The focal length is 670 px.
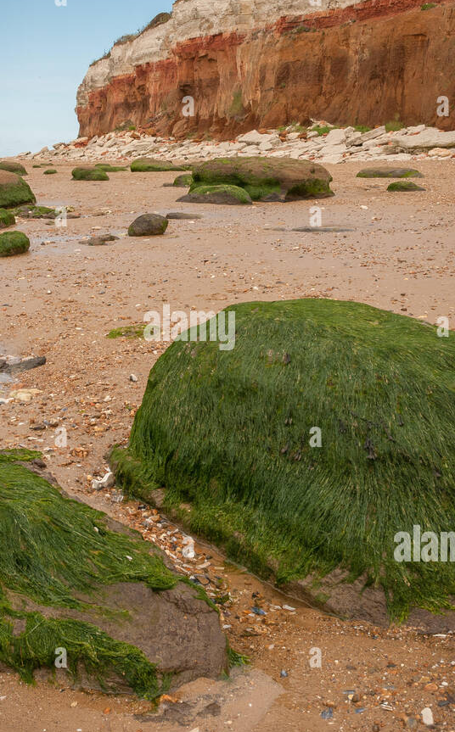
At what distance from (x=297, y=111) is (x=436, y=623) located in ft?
120

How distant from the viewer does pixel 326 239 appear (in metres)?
13.8

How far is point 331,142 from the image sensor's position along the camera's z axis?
31717 mm

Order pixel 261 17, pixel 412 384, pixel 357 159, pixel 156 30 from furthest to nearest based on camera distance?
pixel 156 30, pixel 261 17, pixel 357 159, pixel 412 384

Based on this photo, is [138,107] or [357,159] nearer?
[357,159]

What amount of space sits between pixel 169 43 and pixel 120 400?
157ft

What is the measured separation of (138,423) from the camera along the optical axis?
5812mm

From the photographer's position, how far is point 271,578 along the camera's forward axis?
14.9ft

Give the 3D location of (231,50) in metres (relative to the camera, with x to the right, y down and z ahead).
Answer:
(0.21, -19.58, 41.90)

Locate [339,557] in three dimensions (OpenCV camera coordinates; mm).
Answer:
(721, 1236, 4389)

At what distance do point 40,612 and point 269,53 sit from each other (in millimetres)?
39631

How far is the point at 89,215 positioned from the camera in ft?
66.2

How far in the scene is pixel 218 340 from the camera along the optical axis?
5536 mm

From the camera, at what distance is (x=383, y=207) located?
17241 mm

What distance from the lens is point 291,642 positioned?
13.1 ft

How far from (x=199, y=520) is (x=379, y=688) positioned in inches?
70.5

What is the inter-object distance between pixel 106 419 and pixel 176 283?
494cm

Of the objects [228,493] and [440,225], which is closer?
[228,493]

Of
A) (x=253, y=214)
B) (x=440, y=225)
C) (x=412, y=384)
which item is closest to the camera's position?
(x=412, y=384)

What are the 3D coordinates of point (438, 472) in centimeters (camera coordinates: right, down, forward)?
(137, 70, 449)

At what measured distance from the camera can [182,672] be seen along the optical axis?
3606mm

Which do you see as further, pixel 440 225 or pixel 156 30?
pixel 156 30

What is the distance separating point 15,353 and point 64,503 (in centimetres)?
454
